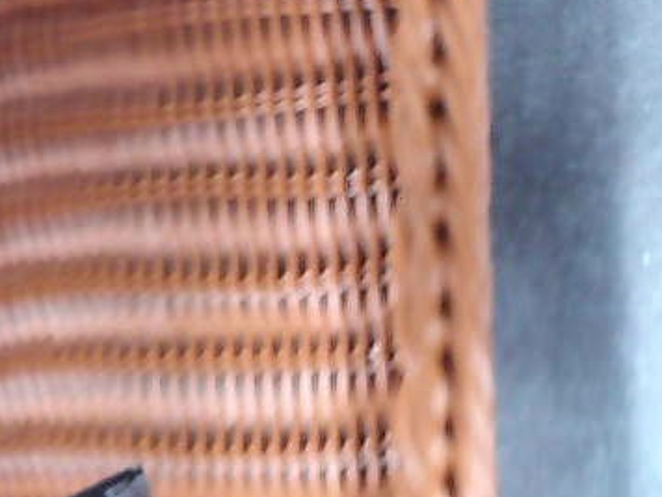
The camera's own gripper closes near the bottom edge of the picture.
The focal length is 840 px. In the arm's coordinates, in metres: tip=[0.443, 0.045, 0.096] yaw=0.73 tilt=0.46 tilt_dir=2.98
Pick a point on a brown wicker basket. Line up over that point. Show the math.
Brown wicker basket: pixel (162, 127)
Spot straight below the gripper: (535, 429)
Error right in the image ≈ -0.095 m
Error up in the image ≈ 0.075 m
Image right, in the arm's axes = (cos(yaw), sin(yaw)) = (cos(0.73), sin(0.73)) = (0.745, 0.667)
Image up, in the arm's axes = (-sin(yaw), cos(yaw)) = (-0.667, 0.745)
Move = error right · image right + error up · image up = -0.095 · (0.745, 0.667) + 0.075 · (-0.667, 0.745) = (-0.121, -0.007) m
Goal = tip + move = (0.443, 0.045) + (-0.121, -0.007) = (0.322, 0.038) m
Distance to move = √((-0.121)² + (-0.007)²) = 0.121 m
Already lined up (within 0.02 m)? 0.121 ≥ 0.02, so no
